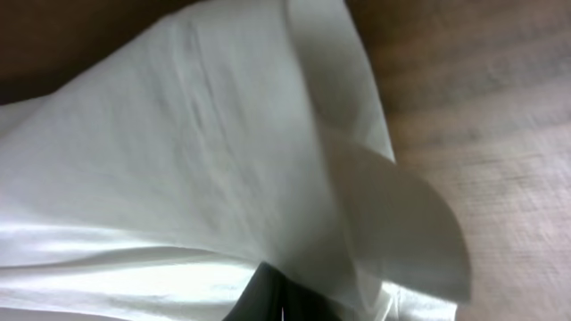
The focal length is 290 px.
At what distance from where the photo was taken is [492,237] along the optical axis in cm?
7.5

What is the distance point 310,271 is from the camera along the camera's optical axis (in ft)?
0.32

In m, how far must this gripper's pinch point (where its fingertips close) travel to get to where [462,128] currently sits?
0.07

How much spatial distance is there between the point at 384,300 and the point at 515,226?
4.7 centimetres

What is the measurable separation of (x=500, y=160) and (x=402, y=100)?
26mm

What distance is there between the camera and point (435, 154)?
2.69 inches

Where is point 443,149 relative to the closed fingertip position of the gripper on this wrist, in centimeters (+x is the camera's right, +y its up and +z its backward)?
(3.8, 3.7, 2.8)

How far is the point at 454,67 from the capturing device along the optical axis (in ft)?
0.19

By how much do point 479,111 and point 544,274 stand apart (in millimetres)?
51

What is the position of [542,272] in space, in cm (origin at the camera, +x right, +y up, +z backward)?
(6.8, -2.9, -7.5)

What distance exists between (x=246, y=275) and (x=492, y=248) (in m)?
0.08

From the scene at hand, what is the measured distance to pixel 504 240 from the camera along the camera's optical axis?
0.242 feet

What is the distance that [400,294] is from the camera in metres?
0.10

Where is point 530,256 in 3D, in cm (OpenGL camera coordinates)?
(6.4, -2.5, -7.4)

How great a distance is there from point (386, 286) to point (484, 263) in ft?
0.10

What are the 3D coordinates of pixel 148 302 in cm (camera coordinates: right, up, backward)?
(-6.6, -7.0, -14.1)

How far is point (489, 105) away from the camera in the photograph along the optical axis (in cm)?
6.0

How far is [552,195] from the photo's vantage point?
65 mm

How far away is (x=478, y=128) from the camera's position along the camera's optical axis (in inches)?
2.46

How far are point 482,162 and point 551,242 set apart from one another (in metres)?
0.03
